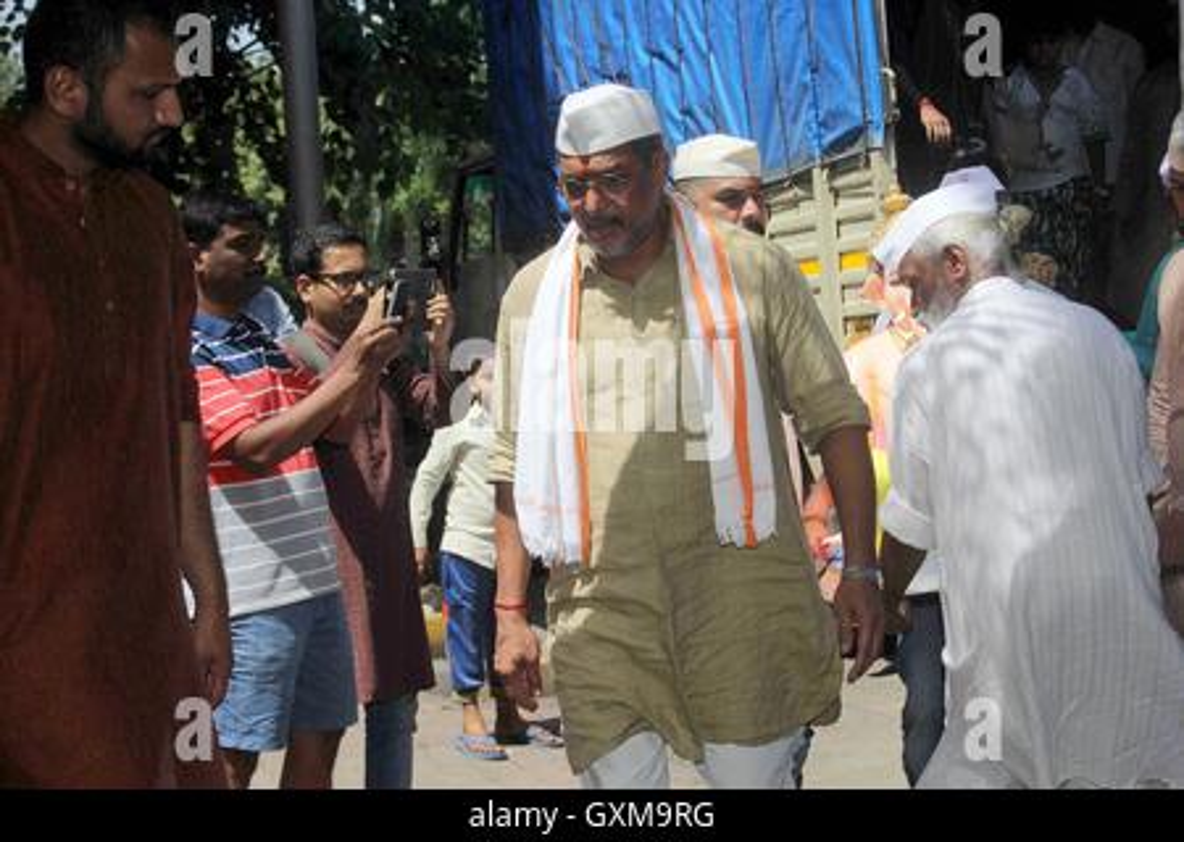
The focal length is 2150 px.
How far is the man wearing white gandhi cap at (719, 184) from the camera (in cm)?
636.3
